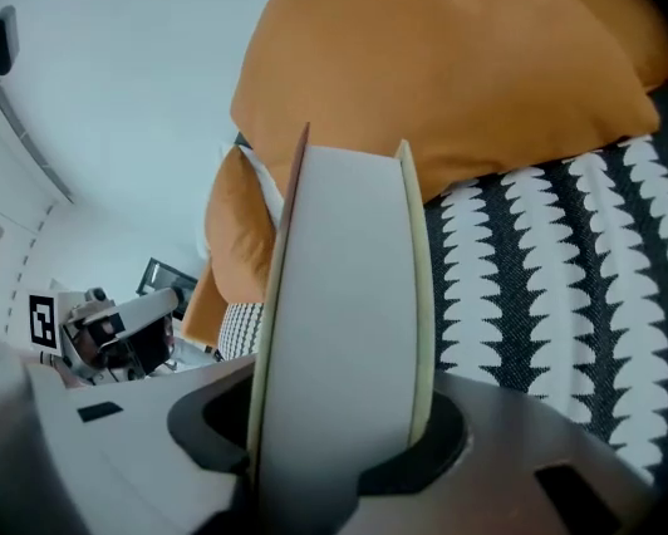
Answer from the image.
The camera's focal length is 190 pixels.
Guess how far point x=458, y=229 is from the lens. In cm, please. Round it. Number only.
17
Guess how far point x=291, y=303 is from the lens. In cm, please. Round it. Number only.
7
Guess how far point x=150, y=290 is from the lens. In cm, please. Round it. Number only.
127
